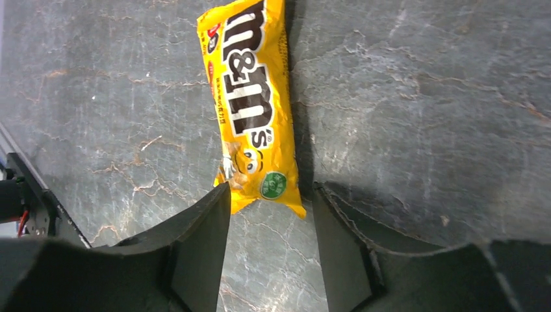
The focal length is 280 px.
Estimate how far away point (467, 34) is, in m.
0.113
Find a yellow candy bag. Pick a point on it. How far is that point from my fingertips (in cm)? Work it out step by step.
Where the fingertips would meet: at (271, 188), depth: about 15.0 cm
Yellow candy bag: at (242, 34), depth: about 14.8 cm
Ahead = object depth - fingertip depth = 14.8 - 15.0 = -0.2 cm
Right of the fingertips: about -1.5 cm
Down from the fingertips: about -8.2 cm
Distance = sqrt(ahead^2 + right^2 + down^2) = sqrt((-0.2)^2 + (-1.5)^2 + (-8.2)^2) = 8.3 cm
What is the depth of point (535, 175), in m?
0.103
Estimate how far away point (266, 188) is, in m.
0.146
